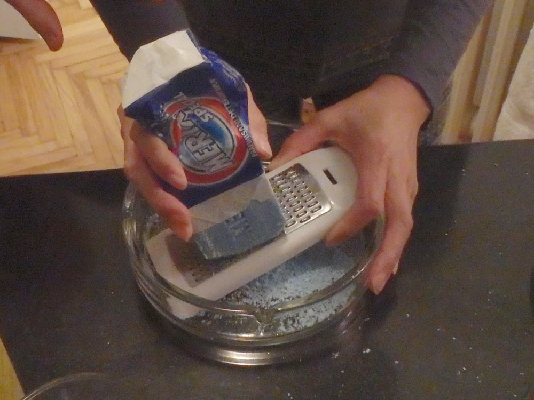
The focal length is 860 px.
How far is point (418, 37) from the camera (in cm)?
77.6
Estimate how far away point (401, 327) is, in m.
0.679
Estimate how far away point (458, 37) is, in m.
0.789
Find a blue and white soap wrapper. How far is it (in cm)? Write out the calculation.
Location: (205, 141)
Opposite edges: (159, 40), (252, 246)
Span in the image = sqrt((252 - 159)^2 + (246 - 40)^2) = 226 px
True span: about 15.5 cm
Distance = focal length * true span / span in the image = 860 * 15.5 / 226 = 59.0 cm
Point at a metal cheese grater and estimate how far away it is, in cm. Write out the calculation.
Location: (299, 208)
Opposite edges: (175, 285), (355, 170)
Span in the image = sqrt((355 - 175)^2 + (285 - 170)^2) = 214 px
True span: about 16.8 cm
Distance = focal length * true span / span in the image = 860 * 16.8 / 214 = 67.5 cm
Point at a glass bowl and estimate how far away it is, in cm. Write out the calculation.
Location: (259, 300)
Opposite edges: (138, 282), (358, 300)
Span in the image = sqrt((358 - 138)^2 + (300 - 282)^2) = 221 px
True span: about 17.3 cm
Distance = focal length * true span / span in the image = 860 * 17.3 / 221 = 67.3 cm
